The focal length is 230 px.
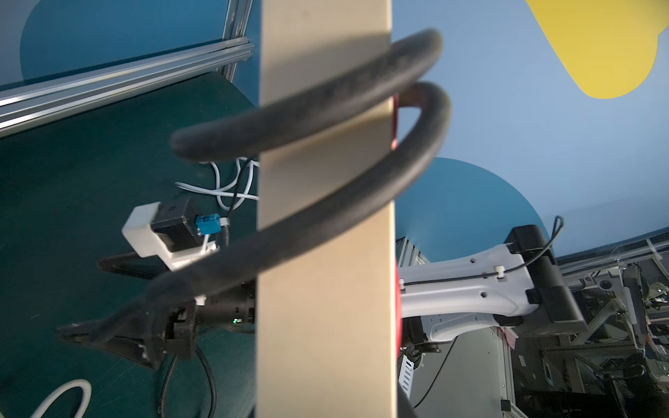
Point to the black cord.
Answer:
(326, 89)

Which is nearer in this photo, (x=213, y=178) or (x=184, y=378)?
(x=184, y=378)

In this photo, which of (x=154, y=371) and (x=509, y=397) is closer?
(x=154, y=371)

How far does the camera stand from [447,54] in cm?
45.7

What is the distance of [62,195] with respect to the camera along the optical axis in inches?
13.58

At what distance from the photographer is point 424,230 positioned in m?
0.738

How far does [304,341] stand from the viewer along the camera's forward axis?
55 millimetres

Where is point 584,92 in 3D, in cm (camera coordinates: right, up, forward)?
(46.2, 22.6, 42.6)

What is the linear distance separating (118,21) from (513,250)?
24.24 inches

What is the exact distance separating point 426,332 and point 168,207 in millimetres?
509

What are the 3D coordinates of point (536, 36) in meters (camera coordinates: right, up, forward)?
(0.354, 0.305, 0.404)

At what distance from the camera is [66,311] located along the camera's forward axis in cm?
30.3

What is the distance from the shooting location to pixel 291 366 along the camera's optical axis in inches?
2.19

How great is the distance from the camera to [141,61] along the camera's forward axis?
0.410 meters

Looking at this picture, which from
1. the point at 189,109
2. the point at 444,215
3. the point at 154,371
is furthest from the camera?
the point at 444,215

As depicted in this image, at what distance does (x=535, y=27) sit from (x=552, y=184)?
1.021ft

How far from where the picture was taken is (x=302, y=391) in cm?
5.5

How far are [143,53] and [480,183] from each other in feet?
2.490
